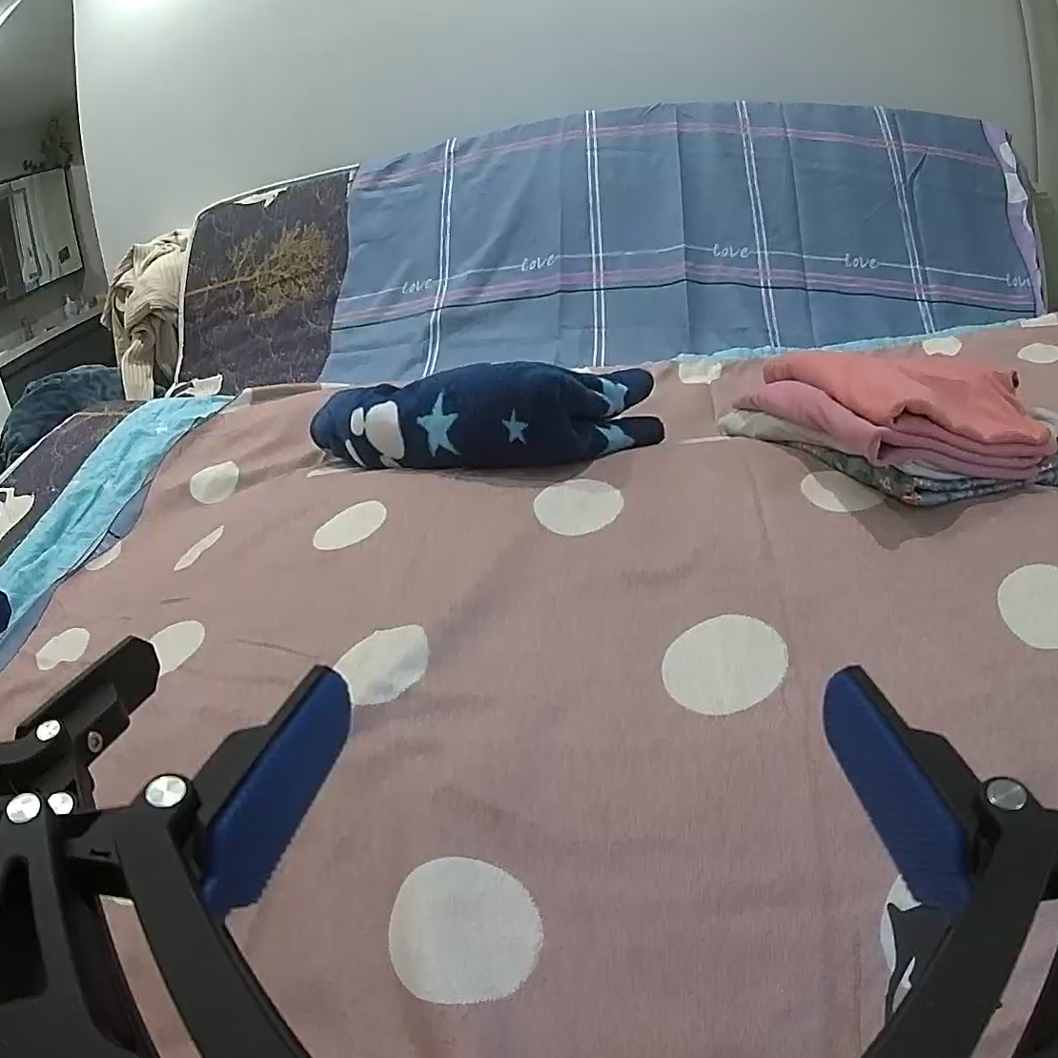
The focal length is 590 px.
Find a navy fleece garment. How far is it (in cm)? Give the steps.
Position in the image: (479, 416)
Edges: (484, 363), (488, 467)
Span in the image = √((488 - 484)² + (467 - 363)²) = 104 px
Actual span ≈ 9.3 cm
Depth = focal length · actual span / span in the image = 590 · 9.3 / 104 = 52.8 cm
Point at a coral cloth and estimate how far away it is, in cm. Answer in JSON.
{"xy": [972, 398], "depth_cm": 39.2}
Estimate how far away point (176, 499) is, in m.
0.607
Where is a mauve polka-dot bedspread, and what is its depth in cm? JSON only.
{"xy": [585, 876], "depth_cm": 20.4}
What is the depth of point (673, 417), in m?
0.721
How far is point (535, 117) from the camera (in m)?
1.040
